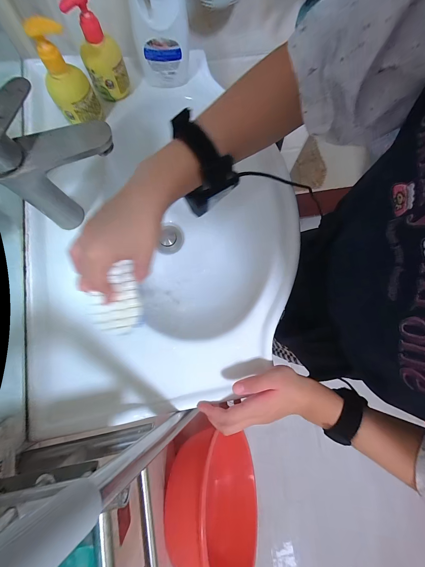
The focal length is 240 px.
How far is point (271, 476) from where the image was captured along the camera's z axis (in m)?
1.505

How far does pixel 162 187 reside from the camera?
0.241 meters

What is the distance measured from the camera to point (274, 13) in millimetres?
439

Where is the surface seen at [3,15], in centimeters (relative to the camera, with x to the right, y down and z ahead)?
(-33.2, -42.4, 37.4)

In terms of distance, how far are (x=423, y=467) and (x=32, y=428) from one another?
439mm

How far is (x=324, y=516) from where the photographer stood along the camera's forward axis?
1384mm

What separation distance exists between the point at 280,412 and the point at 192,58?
578mm

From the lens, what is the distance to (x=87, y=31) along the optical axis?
1.109ft

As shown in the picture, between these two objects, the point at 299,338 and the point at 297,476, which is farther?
the point at 297,476

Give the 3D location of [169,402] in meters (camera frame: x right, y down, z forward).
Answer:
(-0.058, 0.159, 0.313)

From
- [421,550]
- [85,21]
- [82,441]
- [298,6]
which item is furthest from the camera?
[421,550]

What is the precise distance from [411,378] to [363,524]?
189.8cm

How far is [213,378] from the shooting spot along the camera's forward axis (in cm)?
32.3

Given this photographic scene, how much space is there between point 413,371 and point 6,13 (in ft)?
2.359

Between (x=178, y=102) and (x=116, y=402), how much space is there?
507 mm

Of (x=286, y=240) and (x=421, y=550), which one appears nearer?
(x=286, y=240)

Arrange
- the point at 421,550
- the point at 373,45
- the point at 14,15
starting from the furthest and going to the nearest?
1. the point at 421,550
2. the point at 14,15
3. the point at 373,45

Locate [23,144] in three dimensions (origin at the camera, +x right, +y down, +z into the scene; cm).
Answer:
(-20.4, -15.0, 25.5)

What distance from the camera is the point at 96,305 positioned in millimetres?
279

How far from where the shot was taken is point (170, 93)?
42.4 cm

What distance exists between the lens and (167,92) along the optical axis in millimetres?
423

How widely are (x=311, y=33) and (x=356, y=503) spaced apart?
2.107 meters
